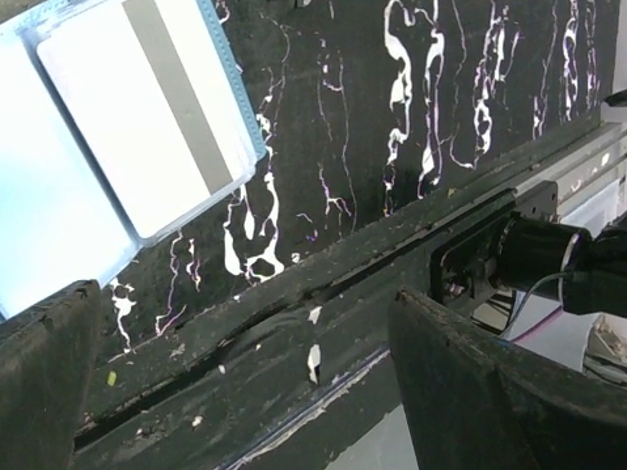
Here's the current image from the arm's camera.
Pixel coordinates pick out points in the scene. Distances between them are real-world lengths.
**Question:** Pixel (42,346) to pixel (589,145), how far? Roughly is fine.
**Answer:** I get 636 millimeters.

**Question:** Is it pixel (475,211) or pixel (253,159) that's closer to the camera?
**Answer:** Closer: pixel (253,159)

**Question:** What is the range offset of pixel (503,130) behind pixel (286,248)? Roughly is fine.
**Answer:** Roughly 159 millimeters.

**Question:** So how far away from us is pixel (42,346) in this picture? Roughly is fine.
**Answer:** Estimated at 106 millimeters.

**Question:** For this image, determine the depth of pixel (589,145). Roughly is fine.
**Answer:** About 629 millimeters from the camera.

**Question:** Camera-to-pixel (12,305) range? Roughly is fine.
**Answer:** Looks like 187 millimeters.

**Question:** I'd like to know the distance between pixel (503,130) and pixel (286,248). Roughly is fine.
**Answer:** Roughly 250 millimeters.

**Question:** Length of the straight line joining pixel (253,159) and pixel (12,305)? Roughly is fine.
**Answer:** 122 millimeters

